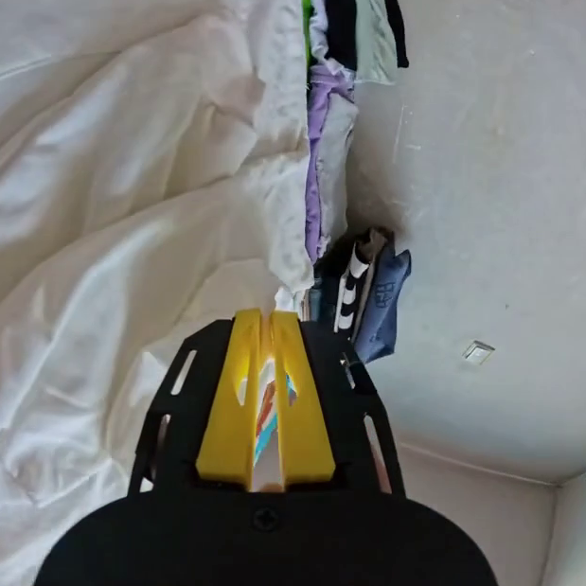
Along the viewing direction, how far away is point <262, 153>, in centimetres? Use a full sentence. Relative to the camera, point <262, 153> sits at a depth of 27.6 cm.
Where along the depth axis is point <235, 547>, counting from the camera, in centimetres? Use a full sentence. Measured from the camera, point <235, 547> is 3.5 cm away.
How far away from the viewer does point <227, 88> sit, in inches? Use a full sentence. Point <227, 88> has a depth from the camera of 6.4 in.
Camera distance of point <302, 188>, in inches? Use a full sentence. Along the camera's viewing axis, point <302, 188> is 16.3 in out.
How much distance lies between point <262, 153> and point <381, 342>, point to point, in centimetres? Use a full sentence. The distance separating point <262, 153> and point <381, 342> is roughly 72.5 cm.
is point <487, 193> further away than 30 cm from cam Yes.
